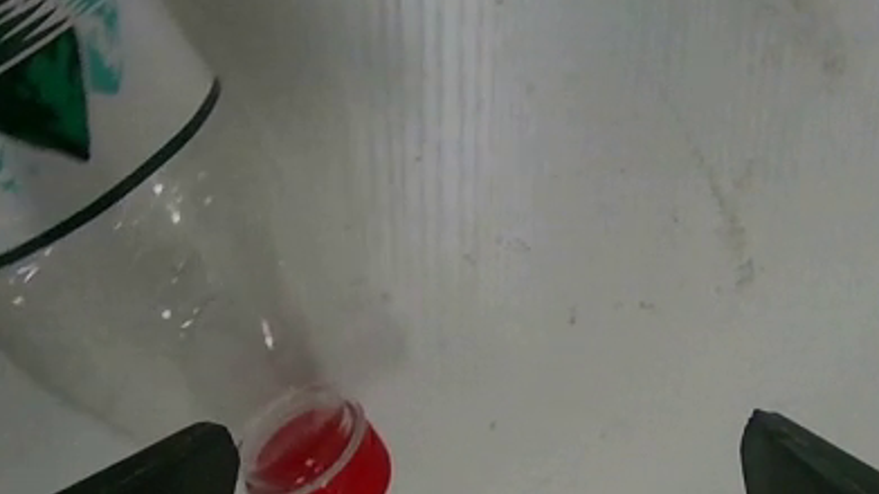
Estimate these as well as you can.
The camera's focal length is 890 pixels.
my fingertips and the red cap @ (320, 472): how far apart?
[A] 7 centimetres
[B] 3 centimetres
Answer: A
